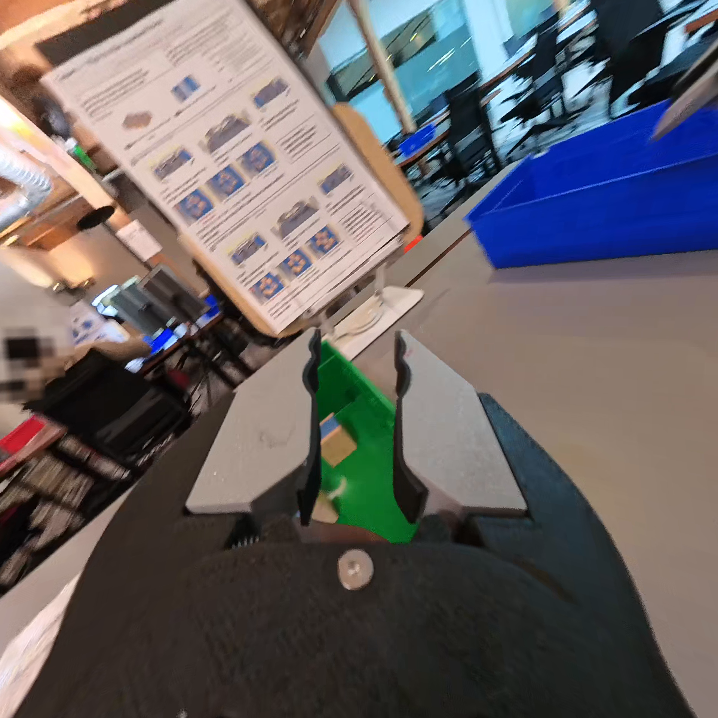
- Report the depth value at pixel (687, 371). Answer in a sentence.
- In this image, the depth of pixel (687, 371) is roughly 24 cm.
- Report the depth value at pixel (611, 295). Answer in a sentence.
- In this image, the depth of pixel (611, 295) is roughly 34 cm.
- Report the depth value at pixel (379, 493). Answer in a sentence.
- In this image, the depth of pixel (379, 493) is roughly 31 cm.
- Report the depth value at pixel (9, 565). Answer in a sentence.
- In this image, the depth of pixel (9, 565) is roughly 258 cm.
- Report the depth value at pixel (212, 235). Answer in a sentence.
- In this image, the depth of pixel (212, 235) is roughly 44 cm.
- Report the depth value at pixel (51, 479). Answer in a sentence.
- In this image, the depth of pixel (51, 479) is roughly 355 cm.
